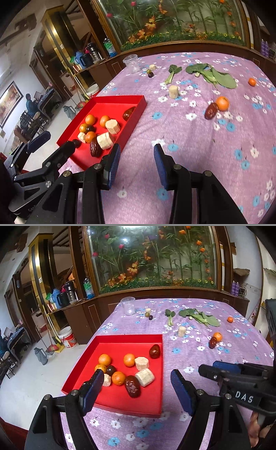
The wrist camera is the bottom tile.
* **camera depth of the pale cut cylinder located at (142, 363):** 25 centimetres.
* **camera depth of the red tray located at (107, 339):** 37 centimetres.
* **camera depth of the dark plum located at (111, 370):** 25 centimetres.
* **camera depth of the point at (138, 270):** 114 centimetres.
* **camera depth of the point at (162, 278):** 119 centimetres.
* **camera depth of the point at (178, 350):** 30 centimetres.
